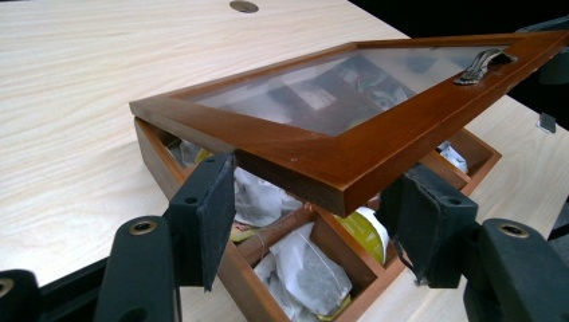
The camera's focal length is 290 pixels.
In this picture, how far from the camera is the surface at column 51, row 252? roughly 18.7 centimetres
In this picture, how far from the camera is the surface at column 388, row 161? roughly 7.9 centimetres
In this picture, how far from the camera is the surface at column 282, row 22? roughly 48.2 centimetres
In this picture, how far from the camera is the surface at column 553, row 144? roughly 39.8 centimetres
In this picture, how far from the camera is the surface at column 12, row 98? roughly 26.3 centimetres
